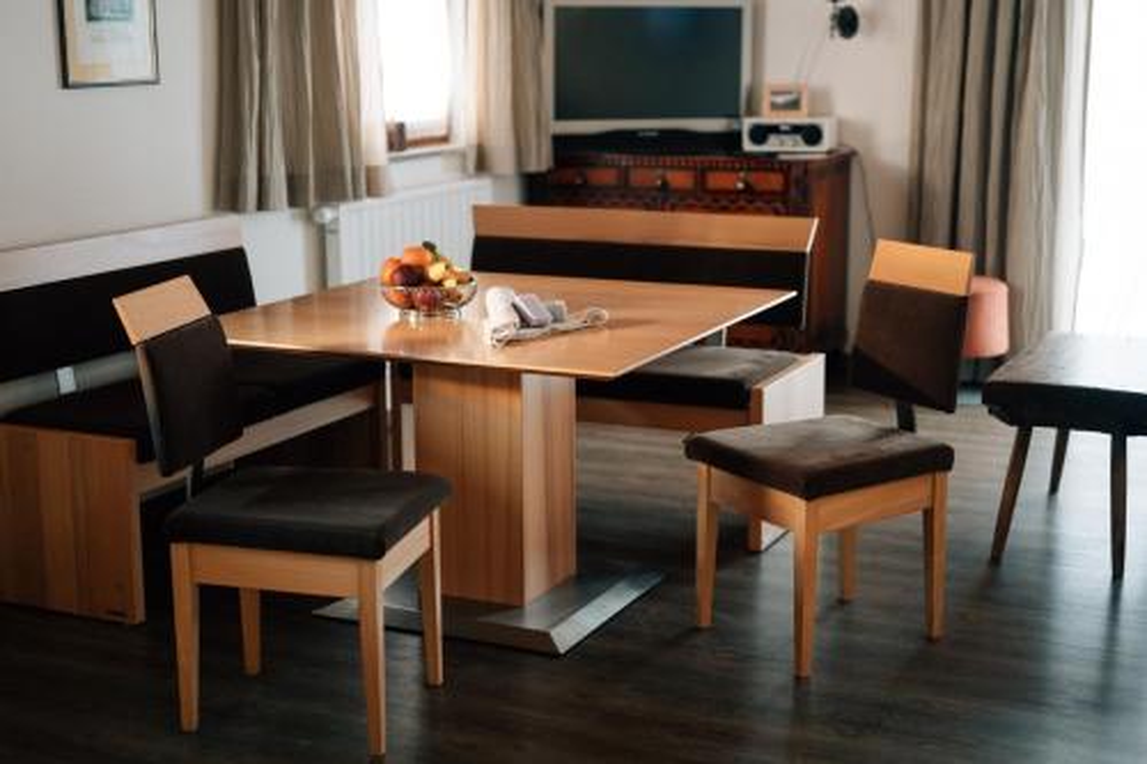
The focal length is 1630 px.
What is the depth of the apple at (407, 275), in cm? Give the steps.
Opposite edges: (393, 275), (425, 275)
True span ≈ 7.5 cm
Span in the image = 425 - 393 = 32 px
Depth = focal length · true span / span in the image = 1630 · 7.5 / 32 = 382.0 cm
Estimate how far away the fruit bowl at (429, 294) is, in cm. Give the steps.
Opposite edges: (384, 300), (477, 291)
True span ≈ 22.0 cm
Span in the image = √((477 - 384)² + (300 - 291)²) = 93 px
Depth = focal length · true span / span in the image = 1630 · 22.0 / 93 = 385.6 cm
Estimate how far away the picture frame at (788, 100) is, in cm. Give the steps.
Opposite edges: (762, 100), (808, 100)
True span ≈ 17.7 cm
Span in the image = 808 - 762 = 46 px
Depth = focal length · true span / span in the image = 1630 · 17.7 / 46 = 627.2 cm
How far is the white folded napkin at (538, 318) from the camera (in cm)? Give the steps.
Opposite edges: (485, 315), (609, 315)
True span ≈ 27.7 cm
Span in the image = 609 - 485 = 124 px
Depth = focal length · true span / span in the image = 1630 · 27.7 / 124 = 364.1 cm
